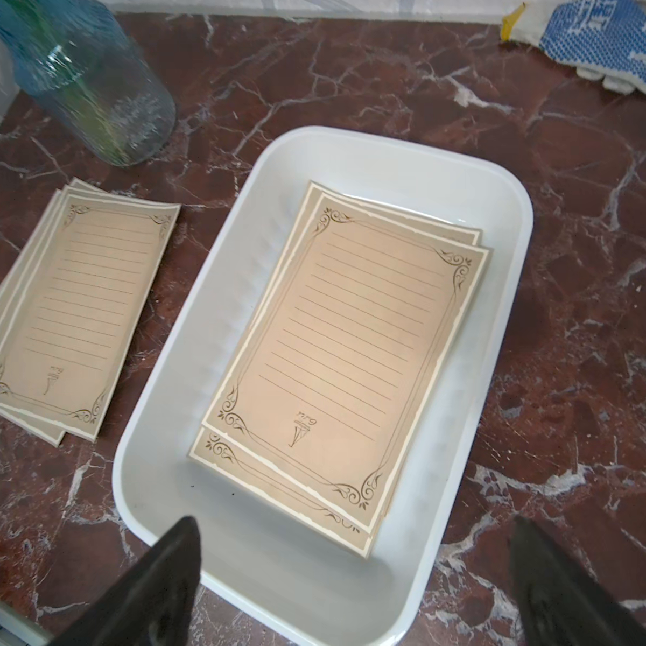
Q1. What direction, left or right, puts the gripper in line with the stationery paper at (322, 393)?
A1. left

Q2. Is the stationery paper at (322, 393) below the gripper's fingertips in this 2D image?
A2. no

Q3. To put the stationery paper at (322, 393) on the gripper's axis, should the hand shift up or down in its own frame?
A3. down

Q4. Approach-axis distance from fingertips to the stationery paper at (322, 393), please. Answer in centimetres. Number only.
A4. 21.3

